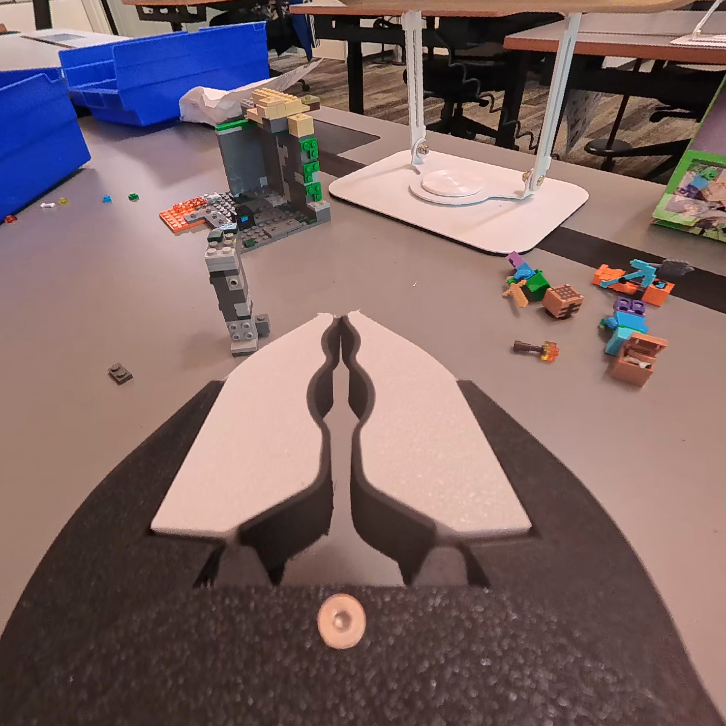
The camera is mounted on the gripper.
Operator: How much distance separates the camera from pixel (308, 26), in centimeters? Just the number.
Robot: 330.7
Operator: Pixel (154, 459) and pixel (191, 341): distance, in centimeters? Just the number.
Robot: 20.4
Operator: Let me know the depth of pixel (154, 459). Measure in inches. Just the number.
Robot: 2.9
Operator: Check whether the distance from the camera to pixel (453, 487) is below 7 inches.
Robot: Yes.
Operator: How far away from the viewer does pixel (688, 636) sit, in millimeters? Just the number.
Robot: 151
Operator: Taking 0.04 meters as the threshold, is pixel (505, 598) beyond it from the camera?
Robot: Yes.
